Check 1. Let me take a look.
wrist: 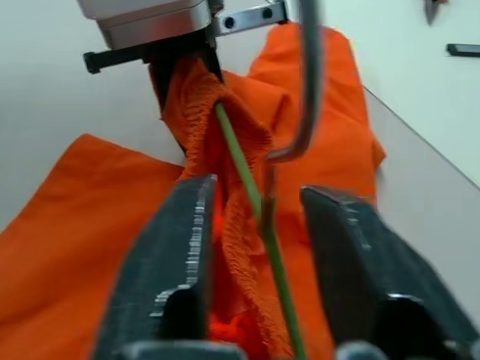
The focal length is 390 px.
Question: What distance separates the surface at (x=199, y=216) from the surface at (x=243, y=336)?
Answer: Approx. 11.2cm

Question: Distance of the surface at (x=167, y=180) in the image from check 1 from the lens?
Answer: Approx. 25.7cm

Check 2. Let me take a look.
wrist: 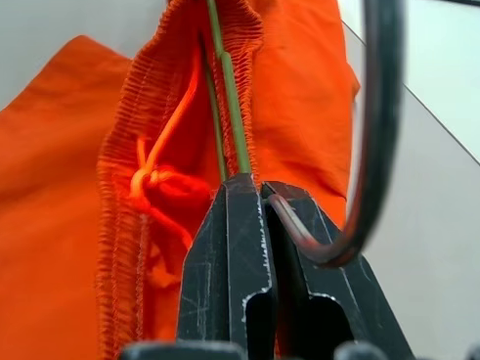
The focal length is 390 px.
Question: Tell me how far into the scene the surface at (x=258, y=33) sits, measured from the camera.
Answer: Approx. 15.2cm

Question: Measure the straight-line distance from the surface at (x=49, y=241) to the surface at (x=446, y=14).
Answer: Approx. 46.1cm

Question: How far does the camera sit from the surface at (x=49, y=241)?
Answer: Approx. 20.3cm

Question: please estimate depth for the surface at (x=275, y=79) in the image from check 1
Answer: Approx. 32.0cm

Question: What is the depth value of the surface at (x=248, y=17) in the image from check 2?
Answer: Approx. 14.8cm

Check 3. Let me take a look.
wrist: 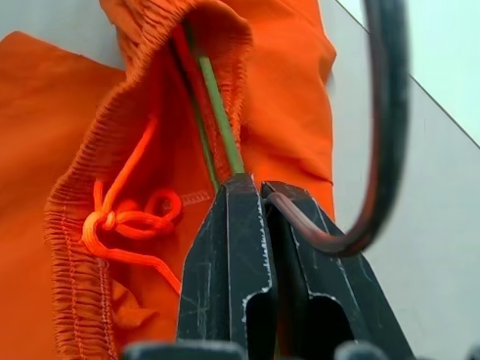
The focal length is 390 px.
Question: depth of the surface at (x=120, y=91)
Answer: Approx. 12.8cm

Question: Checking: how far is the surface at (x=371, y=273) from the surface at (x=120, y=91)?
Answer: Approx. 9.9cm

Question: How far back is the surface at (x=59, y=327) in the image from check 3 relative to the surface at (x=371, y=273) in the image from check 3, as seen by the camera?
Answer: Approx. 6.1cm

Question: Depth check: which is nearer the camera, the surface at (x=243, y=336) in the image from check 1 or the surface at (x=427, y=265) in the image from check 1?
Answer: The surface at (x=427, y=265) in the image from check 1

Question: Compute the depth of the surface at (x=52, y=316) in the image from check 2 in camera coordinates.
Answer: Approx. 18.4cm

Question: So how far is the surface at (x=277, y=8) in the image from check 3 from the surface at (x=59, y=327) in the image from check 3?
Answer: Approx. 19.8cm

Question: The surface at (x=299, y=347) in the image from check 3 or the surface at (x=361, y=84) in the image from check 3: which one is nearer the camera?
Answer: The surface at (x=299, y=347) in the image from check 3

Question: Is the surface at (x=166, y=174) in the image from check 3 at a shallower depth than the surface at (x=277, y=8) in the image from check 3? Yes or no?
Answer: Yes

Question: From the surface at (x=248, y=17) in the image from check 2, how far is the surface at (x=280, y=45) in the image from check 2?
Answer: Approx. 12.5cm

